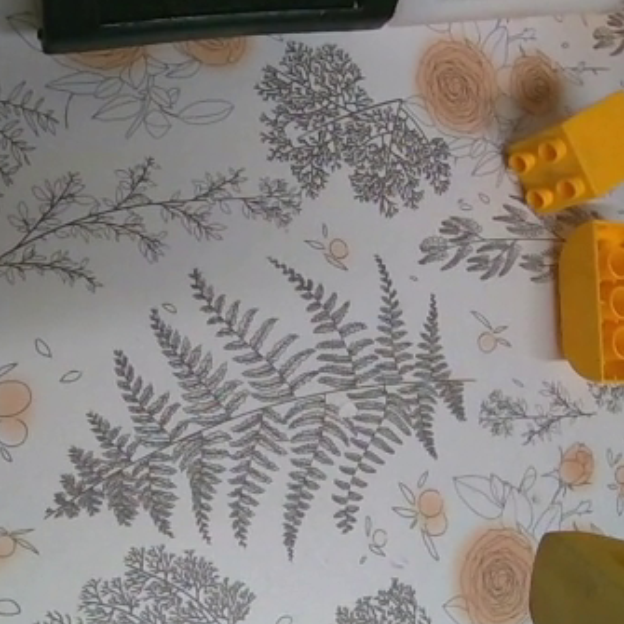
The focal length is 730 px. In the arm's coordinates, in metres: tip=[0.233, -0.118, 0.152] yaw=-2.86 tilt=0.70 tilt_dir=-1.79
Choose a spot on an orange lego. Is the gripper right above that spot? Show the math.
Orange lego: at (570, 162)
Where the gripper would land: (68, 481)
Gap right in the image ≈ 0.182 m
Gap up in the image ≈ 0.112 m
Image right, in the arm's axes = (cos(yaw), sin(yaw)) = (cos(-2.86), sin(-2.86)) = (-0.961, -0.278)
Image up, in the arm's axes = (-sin(yaw), cos(yaw)) = (0.278, -0.961)
Move = gap right * image right + gap up * image up = 0.182 * (-0.961, -0.278) + 0.112 * (0.278, -0.961) = (-0.144, -0.158) m
Goal = tip + move = (0.233, -0.118) + (-0.144, -0.158) = (0.089, -0.276) m
Length of the move = sqrt((-0.144)^2 + (-0.158)^2) = 0.214 m
Lined up (within 0.02 m)? 0.214 >= 0.02, so no
